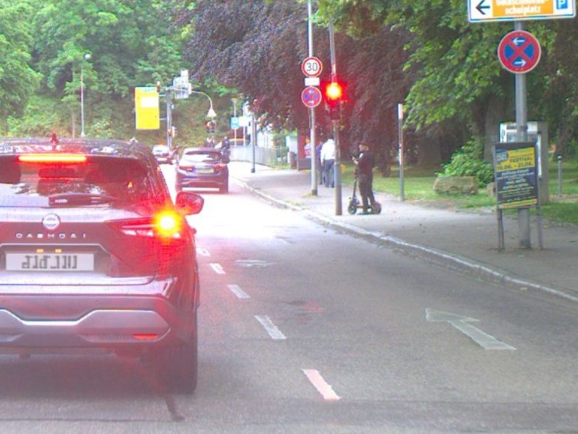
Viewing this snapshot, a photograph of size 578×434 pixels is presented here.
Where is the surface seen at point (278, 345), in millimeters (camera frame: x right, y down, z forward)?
(-86, 1009, 20483)

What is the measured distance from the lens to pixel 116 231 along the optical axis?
15.1m

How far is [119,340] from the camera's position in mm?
15153

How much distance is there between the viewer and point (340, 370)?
1845 cm

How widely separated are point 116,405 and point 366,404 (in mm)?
1573

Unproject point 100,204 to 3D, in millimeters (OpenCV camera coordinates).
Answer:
(-1108, -70, 15150)

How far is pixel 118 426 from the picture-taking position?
14547 mm

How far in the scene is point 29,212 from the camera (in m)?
15.1

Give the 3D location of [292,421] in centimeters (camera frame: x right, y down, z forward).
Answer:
(2, 116, 1489)

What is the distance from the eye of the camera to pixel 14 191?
595 inches

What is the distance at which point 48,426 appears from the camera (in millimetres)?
14678

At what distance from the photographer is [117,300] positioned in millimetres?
15092

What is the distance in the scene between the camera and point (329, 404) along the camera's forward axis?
51.5ft
